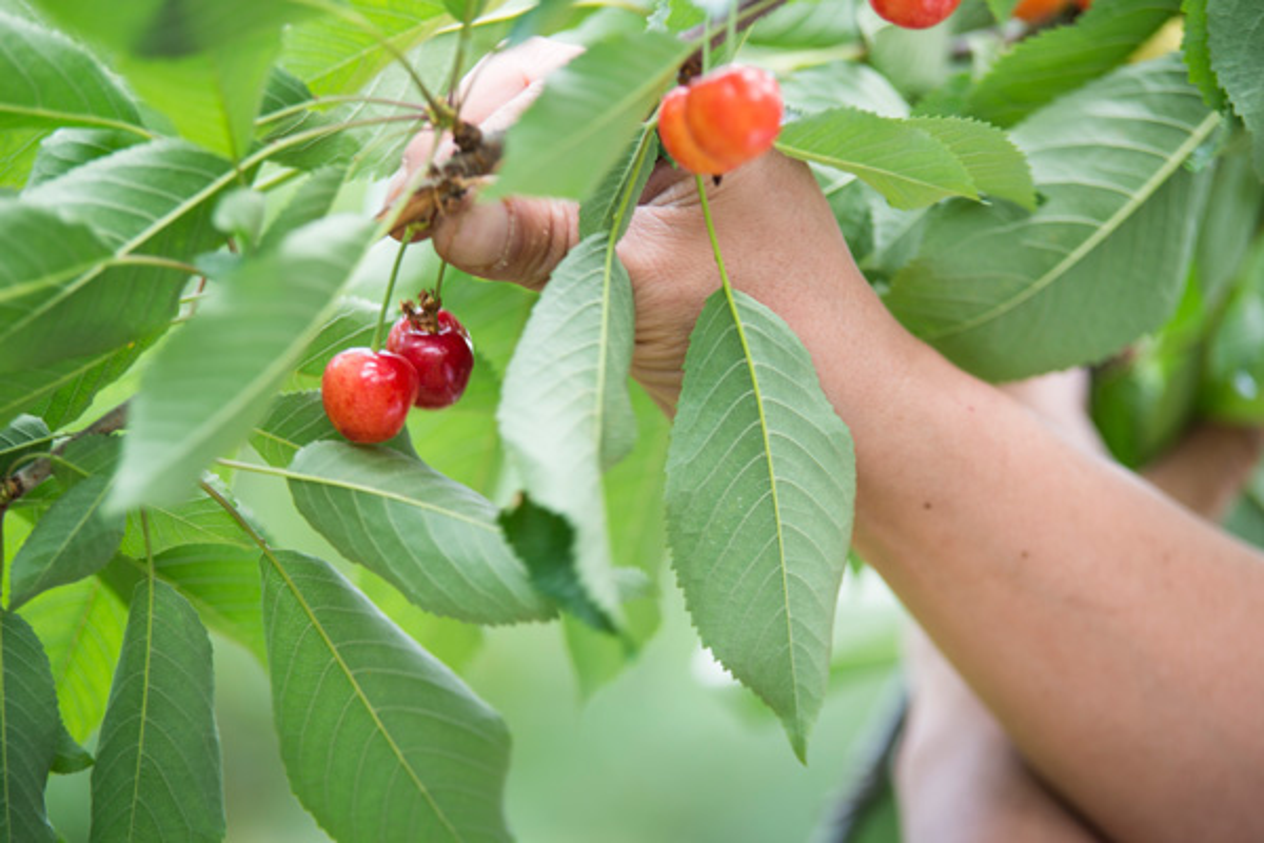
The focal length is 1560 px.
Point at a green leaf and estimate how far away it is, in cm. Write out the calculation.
Location: (761, 506)
Opposite edges: (736, 296), (799, 755)
Apparent size = √((799 - 736)² + (755 - 296)²) = 463 px
True size ≈ 10.1 cm
Distance = focal length · true size / apparent size = 1560 · 10.1 / 463 = 34.0 cm
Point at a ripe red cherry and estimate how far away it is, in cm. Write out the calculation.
Location: (721, 119)
Opposite edges: (666, 146), (780, 91)
Apparent size = √((780 - 666)² + (146 - 91)²) = 127 px
True size ≈ 2.5 cm
Distance = focal length · true size / apparent size = 1560 · 2.5 / 127 = 30.7 cm
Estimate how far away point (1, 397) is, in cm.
32.9
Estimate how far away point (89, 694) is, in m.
0.415
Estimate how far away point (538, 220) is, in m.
0.357
